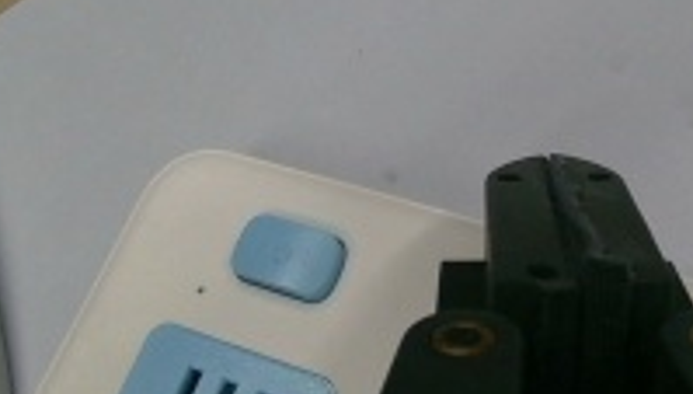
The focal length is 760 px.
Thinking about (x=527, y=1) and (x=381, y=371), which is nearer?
(x=381, y=371)

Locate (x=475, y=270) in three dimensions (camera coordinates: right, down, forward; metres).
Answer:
(0.016, 0.009, 0.090)

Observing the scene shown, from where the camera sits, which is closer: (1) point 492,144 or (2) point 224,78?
(1) point 492,144

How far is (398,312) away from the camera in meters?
0.12

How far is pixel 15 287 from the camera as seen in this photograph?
17.5 centimetres

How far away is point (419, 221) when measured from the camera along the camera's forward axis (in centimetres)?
12.1

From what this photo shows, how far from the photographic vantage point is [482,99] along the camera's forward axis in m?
0.16

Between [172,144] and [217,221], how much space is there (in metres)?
0.05

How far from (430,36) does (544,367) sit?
0.357ft

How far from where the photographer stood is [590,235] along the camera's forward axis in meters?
0.09

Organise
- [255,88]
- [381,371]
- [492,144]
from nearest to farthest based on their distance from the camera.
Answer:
[381,371]
[492,144]
[255,88]

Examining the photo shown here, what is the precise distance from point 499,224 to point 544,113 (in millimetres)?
70

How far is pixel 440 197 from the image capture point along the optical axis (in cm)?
15.4

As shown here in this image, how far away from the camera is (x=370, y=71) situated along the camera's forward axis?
6.77 inches

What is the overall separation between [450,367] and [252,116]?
0.12 meters

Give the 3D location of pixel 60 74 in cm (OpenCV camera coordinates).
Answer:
(-6.7, -2.9, 19.8)

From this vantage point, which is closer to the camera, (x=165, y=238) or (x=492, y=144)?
(x=165, y=238)

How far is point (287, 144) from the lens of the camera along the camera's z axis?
0.17 metres

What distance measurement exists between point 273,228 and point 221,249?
10 mm

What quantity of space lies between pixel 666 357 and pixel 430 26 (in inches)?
4.66

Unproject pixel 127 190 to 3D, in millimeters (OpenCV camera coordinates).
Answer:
(-47, -1, 178)

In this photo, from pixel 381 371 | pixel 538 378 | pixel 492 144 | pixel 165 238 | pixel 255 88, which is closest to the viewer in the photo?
pixel 538 378

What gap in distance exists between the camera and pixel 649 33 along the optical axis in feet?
0.51
